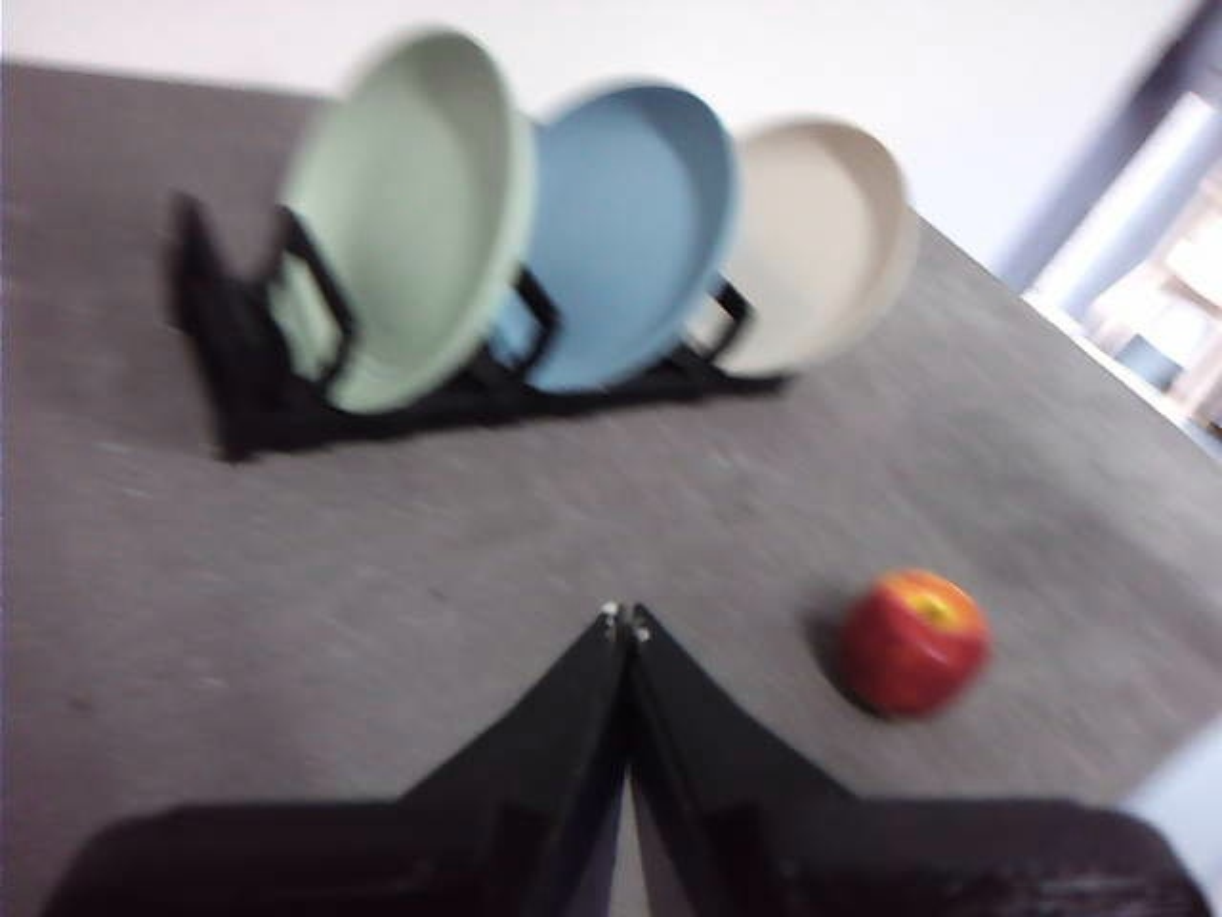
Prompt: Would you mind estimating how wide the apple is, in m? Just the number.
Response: 0.077

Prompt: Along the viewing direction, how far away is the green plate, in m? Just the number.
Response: 0.473

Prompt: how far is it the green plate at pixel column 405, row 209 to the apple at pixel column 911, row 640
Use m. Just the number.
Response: 0.345

